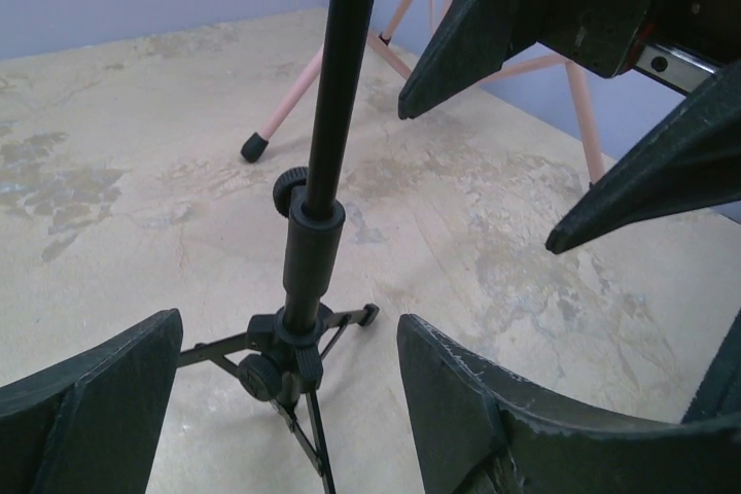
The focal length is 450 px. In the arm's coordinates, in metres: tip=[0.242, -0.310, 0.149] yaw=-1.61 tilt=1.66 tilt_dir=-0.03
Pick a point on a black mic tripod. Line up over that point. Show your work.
Black mic tripod: at (278, 373)
Where the gripper would land: (269, 475)
Offset right in the picture ~ 0.000 m
Offset up in the picture ~ 0.012 m
Picture right, in the arm's axes = (cos(yaw), sin(yaw)) = (cos(-1.61), sin(-1.61)) = (-0.039, -0.999)
Picture up, in the arm's axes = (-sin(yaw), cos(yaw)) = (0.999, -0.039)
Move = offset right * picture right + offset up * picture up = 0.000 * (-0.039, -0.999) + 0.012 * (0.999, -0.039) = (0.012, 0.000) m
Goal = tip + move = (0.242, -0.310) + (0.012, 0.000) = (0.254, -0.310) m
Distance to move = sqrt(0.012**2 + 0.000**2) = 0.012 m
Lined up to begin with (within 0.02 m)? 0.012 < 0.02, so yes
